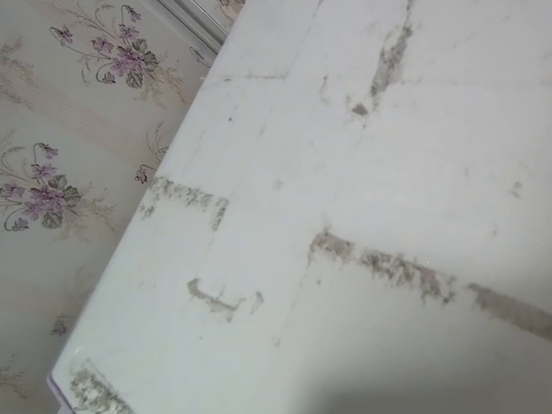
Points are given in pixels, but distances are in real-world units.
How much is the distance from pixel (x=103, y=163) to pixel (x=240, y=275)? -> 24.3 in
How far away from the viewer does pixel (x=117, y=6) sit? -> 27.7 in
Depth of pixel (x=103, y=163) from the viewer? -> 28.3 in
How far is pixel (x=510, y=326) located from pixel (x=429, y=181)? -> 1.6 in
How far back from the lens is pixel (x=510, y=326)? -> 3.2 in
